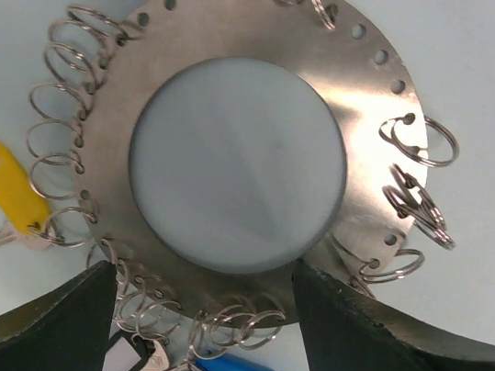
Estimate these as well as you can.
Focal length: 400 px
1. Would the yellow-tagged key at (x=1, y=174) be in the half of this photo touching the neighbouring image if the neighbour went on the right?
no
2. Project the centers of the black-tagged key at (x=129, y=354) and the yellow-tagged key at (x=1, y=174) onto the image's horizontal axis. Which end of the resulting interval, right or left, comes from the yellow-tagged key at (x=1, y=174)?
left
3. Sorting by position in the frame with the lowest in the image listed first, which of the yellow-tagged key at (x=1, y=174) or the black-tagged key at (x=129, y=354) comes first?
the black-tagged key
